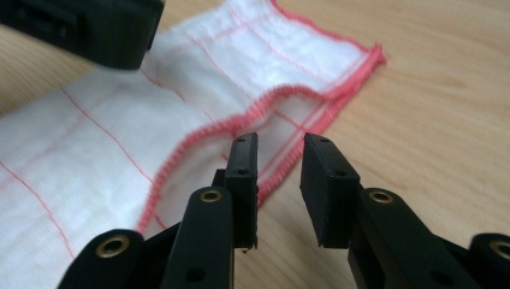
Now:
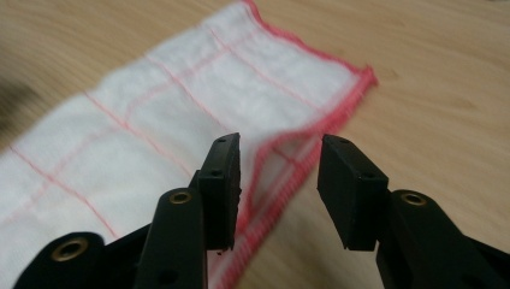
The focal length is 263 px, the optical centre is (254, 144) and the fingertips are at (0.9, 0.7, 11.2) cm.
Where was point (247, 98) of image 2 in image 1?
[262, 70]
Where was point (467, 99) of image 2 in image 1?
[457, 78]
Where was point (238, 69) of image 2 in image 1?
[255, 44]
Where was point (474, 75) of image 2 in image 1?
[469, 56]
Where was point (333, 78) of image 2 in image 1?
[343, 56]
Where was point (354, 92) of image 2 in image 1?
[363, 68]
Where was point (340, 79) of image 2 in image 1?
[350, 57]
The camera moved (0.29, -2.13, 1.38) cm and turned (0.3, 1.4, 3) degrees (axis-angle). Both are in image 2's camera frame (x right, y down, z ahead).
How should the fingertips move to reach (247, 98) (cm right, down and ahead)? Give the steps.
Match in image 1: (262, 70)
Lens distortion: small
Corrected for the turn = (262, 70) rotated by (-0.3, -1.4, -3) degrees = (252, 71)
Disparity in y = 71 − 98 = -27 px
Pixels from centre = 71 − 144 = -73 px
Depth = (focal length × move down − pixels from centre × move ahead) ÷ disparity = (263 × (-2.13) − (-73) × 1.38) ÷ (-27) = (-560.19 − (-100.74)) ÷ (-27) = -459.45 ÷ (-27) = 17.0 cm
Right of the camera = (x − centre x) × depth ÷ focal length = (247 − 254) × 17.0 ÷ 263 = -0.5 cm
Down from the camera = (y − centre y) × depth ÷ focal length = (98 − 144) × 17.0 ÷ 263 = -3.0 cm
From the fingertips = (right, down, depth) − fingertips = (-0.5, -3.0, 17.0) − (0.9, 0.7, 11.2) = (-1.4, -3.7, 5.8) cm
If I closed now, would that point be between the fingertips? no
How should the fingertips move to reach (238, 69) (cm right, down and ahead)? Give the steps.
Match in image 1: (255, 44)
Lens distortion: small
Corrected for the turn = (255, 44) rotated by (-0.3, -1.4, -3) degrees = (243, 46)
Disparity in y = 46 − 69 = -23 px
Pixels from centre = 46 − 144 = -98 px
Depth = (focal length × move down − pixels from centre × move ahead) ÷ disparity = (263 × (-2.13) − (-98) × 1.38) ÷ (-23) = (-560.19 − (-135.24)) ÷ (-23) = -424.95 ÷ (-23) = 18.5 cm
Right of the camera = (x − centre x) × depth ÷ focal length = (238 − 254) × 18.5 ÷ 263 = -1.1 cm
Down from the camera = (y − centre y) × depth ÷ focal length = (69 − 144) × 18.5 ÷ 263 = -5.3 cm
From the fingertips = (right, down, depth) − fingertips = (-1.1, -5.3, 18.5) − (0.9, 0.7, 11.2) = (-2.0, -6.0, 7.3) cm
If I closed now, would that point be between the fingertips? no
